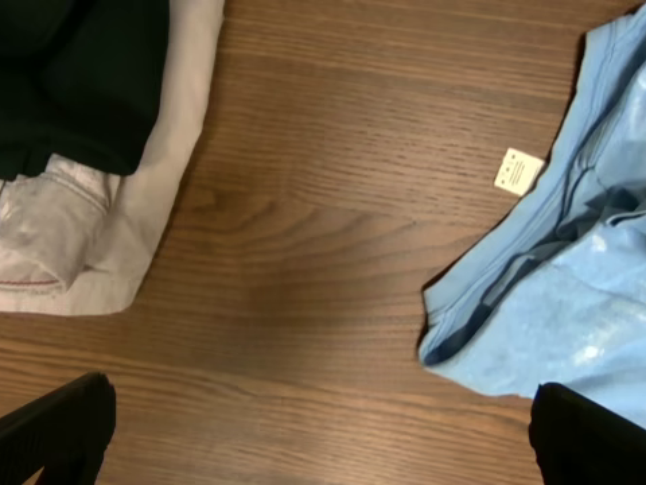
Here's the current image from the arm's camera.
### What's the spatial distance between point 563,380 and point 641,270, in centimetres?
8.6

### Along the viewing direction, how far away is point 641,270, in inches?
10.3

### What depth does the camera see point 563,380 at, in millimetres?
287

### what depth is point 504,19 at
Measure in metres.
0.275

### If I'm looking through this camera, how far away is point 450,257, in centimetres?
29.2

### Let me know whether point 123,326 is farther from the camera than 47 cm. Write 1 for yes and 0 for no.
0

